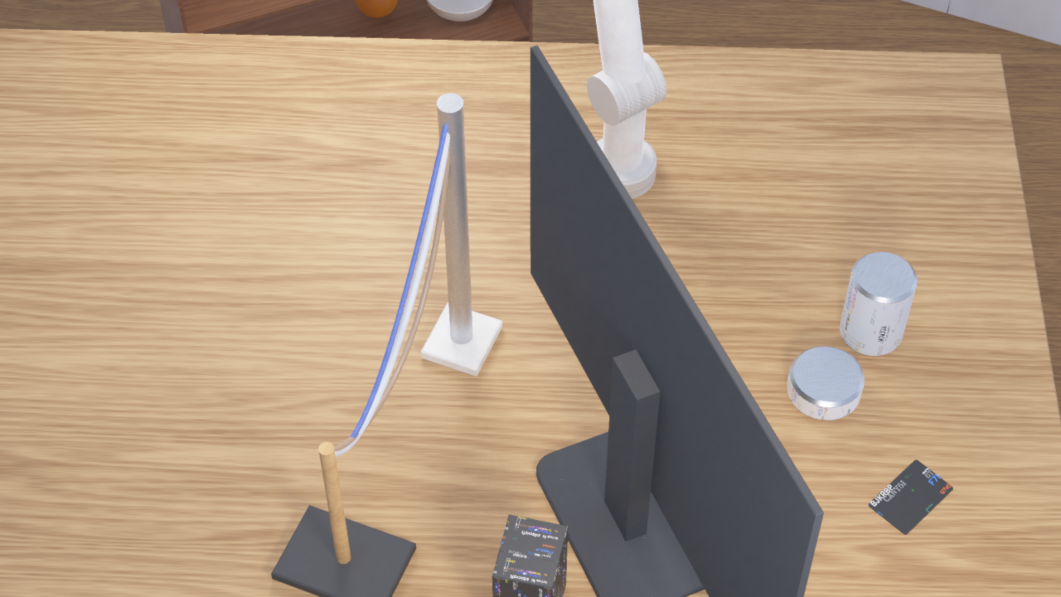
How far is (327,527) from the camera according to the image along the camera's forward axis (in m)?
2.018

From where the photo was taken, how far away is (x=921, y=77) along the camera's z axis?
96.44 inches

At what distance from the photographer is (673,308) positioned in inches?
66.53

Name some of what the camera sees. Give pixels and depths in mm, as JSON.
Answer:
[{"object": "card", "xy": [910, 497], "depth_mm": 2058}, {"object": "box", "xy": [531, 560], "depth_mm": 1871}]

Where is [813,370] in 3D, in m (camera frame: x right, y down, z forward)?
(0.322, 0.082, 2.120)

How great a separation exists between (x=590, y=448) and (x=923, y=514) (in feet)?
1.223

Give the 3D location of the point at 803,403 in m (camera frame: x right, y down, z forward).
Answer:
(0.309, 0.119, 2.108)

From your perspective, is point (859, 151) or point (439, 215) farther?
point (859, 151)

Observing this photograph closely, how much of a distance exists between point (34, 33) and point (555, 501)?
101.0 centimetres

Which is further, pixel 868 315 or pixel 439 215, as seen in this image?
pixel 868 315

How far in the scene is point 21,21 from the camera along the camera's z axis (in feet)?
12.358

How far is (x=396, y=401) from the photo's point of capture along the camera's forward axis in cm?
213.7

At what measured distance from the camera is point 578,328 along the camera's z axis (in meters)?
2.017

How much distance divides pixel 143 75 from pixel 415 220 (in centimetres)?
44.2

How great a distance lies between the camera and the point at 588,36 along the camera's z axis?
3.741 meters

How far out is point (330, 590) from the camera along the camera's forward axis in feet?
6.468

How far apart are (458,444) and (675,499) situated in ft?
1.051
